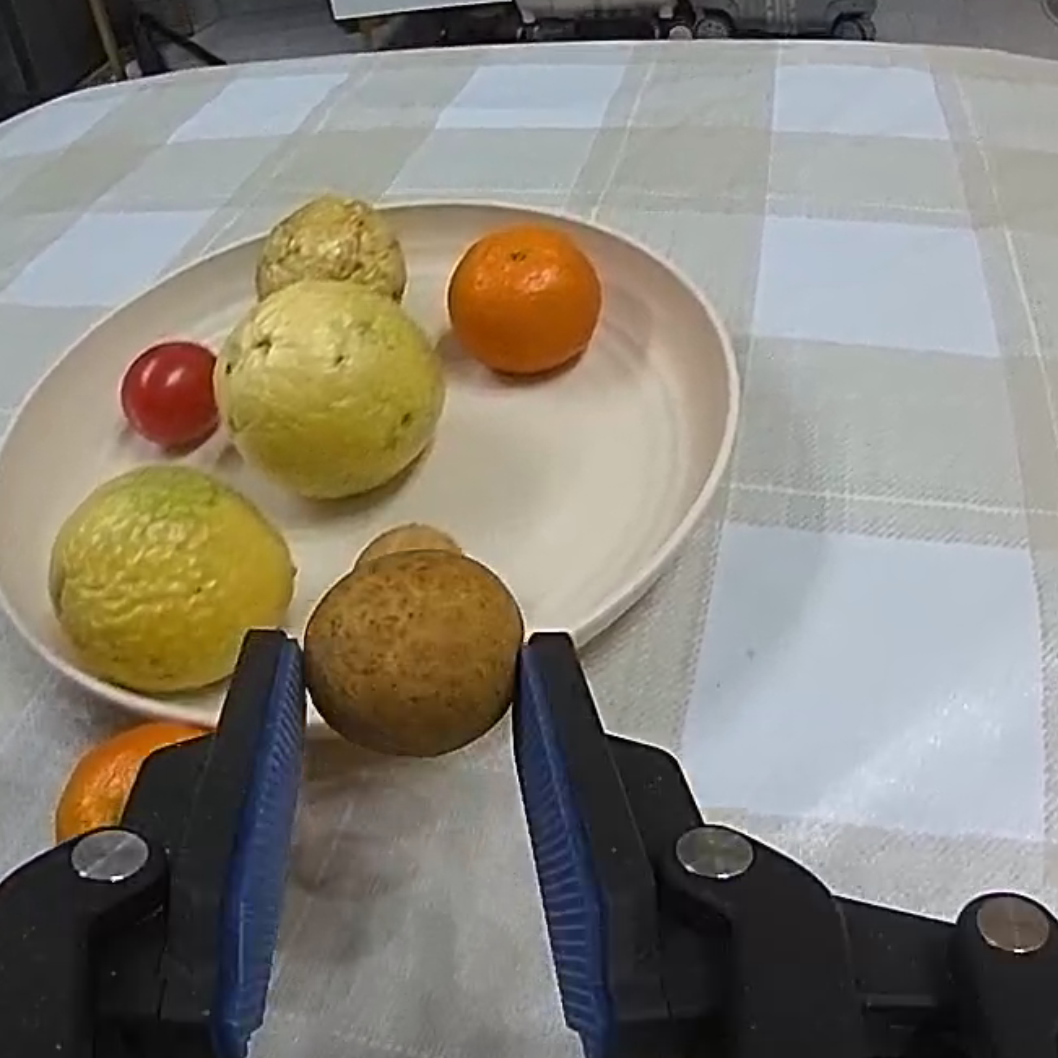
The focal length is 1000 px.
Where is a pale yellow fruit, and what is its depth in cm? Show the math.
Position in the image: (163, 564)
Opposite edges: (80, 662), (246, 501)
Size in the image = sqrt((246 - 80)**2 + (662 - 501)**2) = 231 px
True size ~ 5.2 cm
Depth = focal length * true size / size in the image = 1000 * 5.2 / 231 = 22.5 cm
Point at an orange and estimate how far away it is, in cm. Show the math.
Position in the image: (524, 293)
Opposite edges: (449, 315), (600, 285)
Size in the image = sqrt((600 - 449)**2 + (315 - 285)**2) = 154 px
True size ~ 4.6 cm
Depth = focal length * true size / size in the image = 1000 * 4.6 / 154 = 29.9 cm
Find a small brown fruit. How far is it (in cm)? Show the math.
Position in the image: (416, 637)
Opposite edges: (396, 754), (425, 550)
Size in the image = sqrt((425 - 396)**2 + (754 - 550)**2) = 206 px
True size ~ 2.8 cm
Depth = focal length * true size / size in the image = 1000 * 2.8 / 206 = 13.6 cm
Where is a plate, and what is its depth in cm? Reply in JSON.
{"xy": [569, 483], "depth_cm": 26.2}
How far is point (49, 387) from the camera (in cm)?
30.0
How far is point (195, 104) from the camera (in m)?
0.567
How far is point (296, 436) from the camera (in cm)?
24.4
